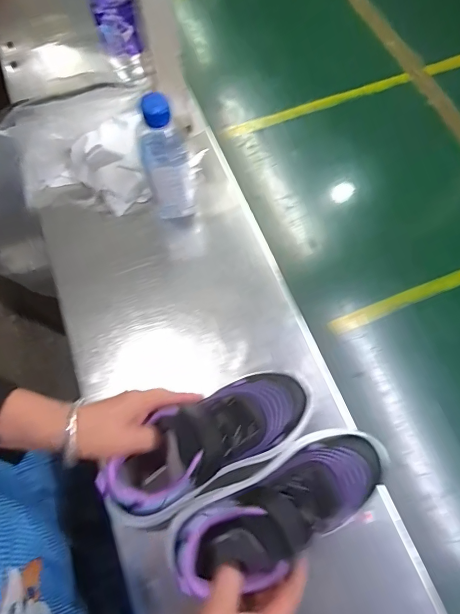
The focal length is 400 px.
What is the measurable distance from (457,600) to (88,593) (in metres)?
0.40

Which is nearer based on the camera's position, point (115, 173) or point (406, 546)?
point (406, 546)

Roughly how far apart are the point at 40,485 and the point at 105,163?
16.37 inches

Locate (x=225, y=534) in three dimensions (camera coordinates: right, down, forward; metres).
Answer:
(-0.004, 0.209, 0.371)

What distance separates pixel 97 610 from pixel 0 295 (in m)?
1.02

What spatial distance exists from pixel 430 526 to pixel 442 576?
4.5 centimetres

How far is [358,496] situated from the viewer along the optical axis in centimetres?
37.5

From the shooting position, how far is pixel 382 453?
391 mm

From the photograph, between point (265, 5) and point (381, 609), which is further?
point (265, 5)

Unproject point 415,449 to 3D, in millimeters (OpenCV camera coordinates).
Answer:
(210, 161, 455)

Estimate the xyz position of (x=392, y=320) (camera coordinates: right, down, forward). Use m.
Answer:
(0.207, 0.017, 0.514)

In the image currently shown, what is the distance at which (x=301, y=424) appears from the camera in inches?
15.99

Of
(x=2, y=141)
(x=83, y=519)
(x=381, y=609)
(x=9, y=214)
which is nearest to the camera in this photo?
(x=381, y=609)

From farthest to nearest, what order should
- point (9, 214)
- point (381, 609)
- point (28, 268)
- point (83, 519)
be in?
point (28, 268), point (9, 214), point (83, 519), point (381, 609)

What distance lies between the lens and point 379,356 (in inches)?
19.51

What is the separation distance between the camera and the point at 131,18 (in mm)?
544

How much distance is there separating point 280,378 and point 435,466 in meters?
0.21

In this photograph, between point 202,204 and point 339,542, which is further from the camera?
point 202,204

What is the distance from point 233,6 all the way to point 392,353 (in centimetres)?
73.0

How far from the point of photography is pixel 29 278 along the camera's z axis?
2.495 feet

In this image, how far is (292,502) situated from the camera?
1.080 feet

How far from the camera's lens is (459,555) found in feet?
1.36

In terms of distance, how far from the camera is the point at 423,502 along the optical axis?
0.43 m
